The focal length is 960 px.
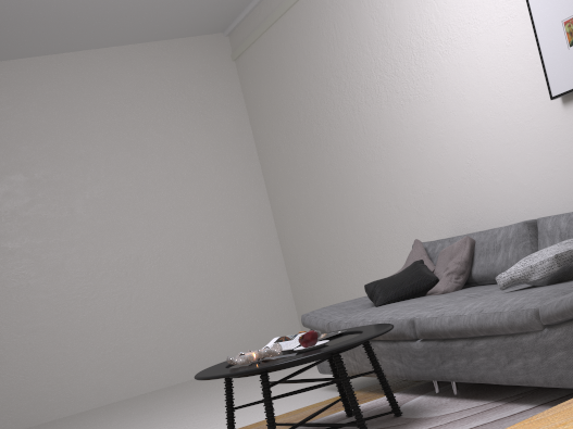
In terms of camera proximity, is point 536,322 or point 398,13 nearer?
point 536,322

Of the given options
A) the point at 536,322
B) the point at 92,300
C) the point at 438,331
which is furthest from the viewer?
the point at 92,300

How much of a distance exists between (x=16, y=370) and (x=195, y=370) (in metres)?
1.57

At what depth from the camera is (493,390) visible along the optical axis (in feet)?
14.7

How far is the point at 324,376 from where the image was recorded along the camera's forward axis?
6.84m

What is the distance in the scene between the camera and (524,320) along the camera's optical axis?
12.4ft

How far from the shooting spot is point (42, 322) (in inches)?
345

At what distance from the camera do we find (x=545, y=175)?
5.35 m

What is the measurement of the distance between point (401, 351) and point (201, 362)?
4562mm

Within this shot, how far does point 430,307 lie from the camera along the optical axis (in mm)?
4891

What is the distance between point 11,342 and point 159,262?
1.47 metres

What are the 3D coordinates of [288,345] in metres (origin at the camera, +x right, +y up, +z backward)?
(0.01, -0.62, -4.57)

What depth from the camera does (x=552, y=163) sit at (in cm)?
527

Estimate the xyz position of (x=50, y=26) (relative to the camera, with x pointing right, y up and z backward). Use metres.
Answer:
(-1.93, 1.55, -8.23)

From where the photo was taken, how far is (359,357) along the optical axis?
17.7 ft

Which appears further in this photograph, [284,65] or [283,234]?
[283,234]

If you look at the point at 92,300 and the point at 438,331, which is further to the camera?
the point at 92,300

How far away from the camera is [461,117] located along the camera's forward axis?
19.8 ft

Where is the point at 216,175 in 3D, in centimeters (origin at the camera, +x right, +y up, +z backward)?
(-67, 38, -947)

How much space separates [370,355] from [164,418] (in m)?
2.75

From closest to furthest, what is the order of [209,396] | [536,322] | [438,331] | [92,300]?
[536,322]
[438,331]
[209,396]
[92,300]

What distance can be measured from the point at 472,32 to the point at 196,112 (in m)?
4.23

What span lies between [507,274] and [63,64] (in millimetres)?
5872
